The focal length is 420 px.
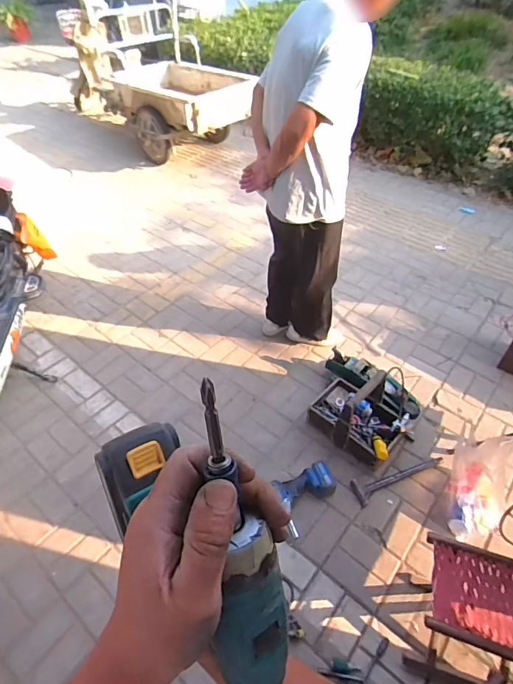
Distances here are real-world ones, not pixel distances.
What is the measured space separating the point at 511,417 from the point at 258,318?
3.917 ft

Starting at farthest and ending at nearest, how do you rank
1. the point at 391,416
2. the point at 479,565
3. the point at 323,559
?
the point at 391,416 > the point at 323,559 > the point at 479,565

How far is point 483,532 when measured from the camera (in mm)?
1386

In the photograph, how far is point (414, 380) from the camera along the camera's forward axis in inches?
71.46

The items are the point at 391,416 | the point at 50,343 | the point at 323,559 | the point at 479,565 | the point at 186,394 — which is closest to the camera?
the point at 479,565

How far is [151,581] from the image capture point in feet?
0.656

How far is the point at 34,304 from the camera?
84.76 inches

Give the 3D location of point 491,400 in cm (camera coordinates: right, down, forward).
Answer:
(97.0, 24.1, 171.6)

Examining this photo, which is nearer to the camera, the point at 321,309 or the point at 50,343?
the point at 321,309

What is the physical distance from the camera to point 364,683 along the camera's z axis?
115.6cm

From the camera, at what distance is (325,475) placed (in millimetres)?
1496

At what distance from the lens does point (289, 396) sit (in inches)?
71.22

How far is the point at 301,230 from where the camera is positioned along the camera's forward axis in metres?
1.493

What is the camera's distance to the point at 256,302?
7.084 ft

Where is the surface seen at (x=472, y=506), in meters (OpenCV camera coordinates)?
(0.721, 0.551, 1.393)

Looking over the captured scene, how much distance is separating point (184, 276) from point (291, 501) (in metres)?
1.398

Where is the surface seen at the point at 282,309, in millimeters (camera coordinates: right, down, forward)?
(121, -152, 1929)

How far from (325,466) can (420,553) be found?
15.80 inches

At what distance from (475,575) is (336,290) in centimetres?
141.6

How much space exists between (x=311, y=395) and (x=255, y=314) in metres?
0.586

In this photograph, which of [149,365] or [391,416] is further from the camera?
[149,365]

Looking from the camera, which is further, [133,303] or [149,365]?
[133,303]

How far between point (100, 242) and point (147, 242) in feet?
0.914
